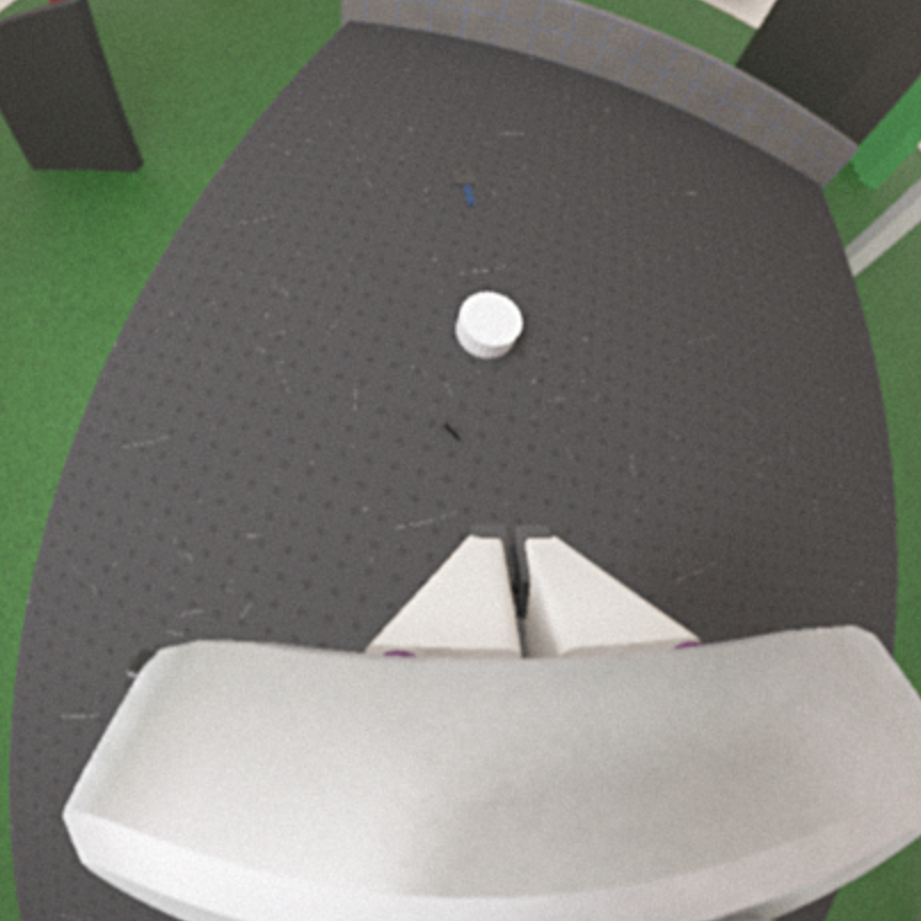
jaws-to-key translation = left 0.02 metres, then up 0.12 metres, then forward 0.41 metres
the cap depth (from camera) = 0.36 metres
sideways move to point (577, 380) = right 0.08 metres
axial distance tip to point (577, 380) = 0.28 metres
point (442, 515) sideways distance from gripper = left 0.03 metres
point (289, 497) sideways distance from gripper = left 0.13 metres
